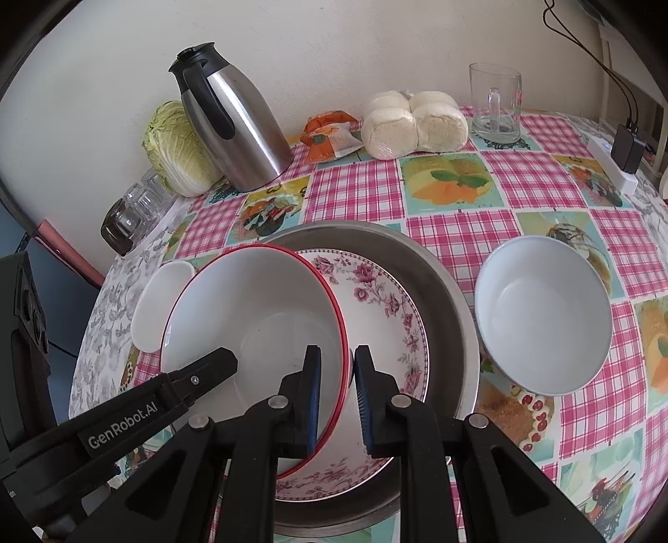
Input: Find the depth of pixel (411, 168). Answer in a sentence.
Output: I'd estimate 295 millimetres.
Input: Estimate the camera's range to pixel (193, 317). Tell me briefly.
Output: Close to 145 millimetres.
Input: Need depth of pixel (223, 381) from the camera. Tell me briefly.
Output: Close to 149 millimetres.
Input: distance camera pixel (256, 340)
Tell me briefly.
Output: 168 millimetres, roughly.
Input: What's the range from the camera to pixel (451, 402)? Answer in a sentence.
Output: It's 113 millimetres away.
